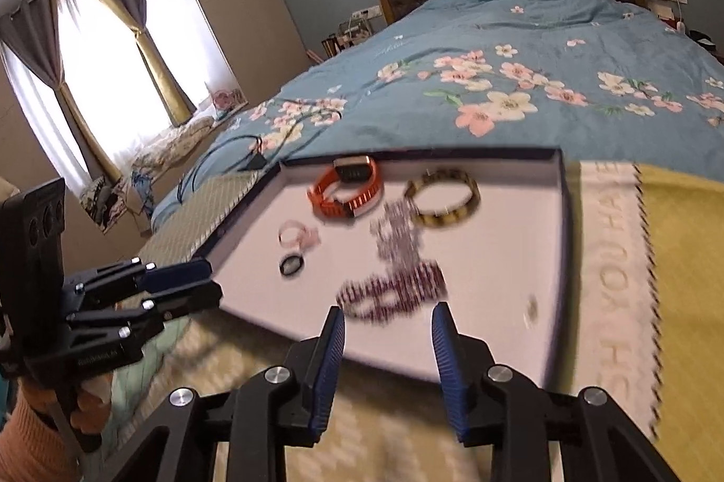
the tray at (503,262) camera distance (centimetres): 20.0
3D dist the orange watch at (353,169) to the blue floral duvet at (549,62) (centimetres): 66.2
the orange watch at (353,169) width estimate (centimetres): 6.9
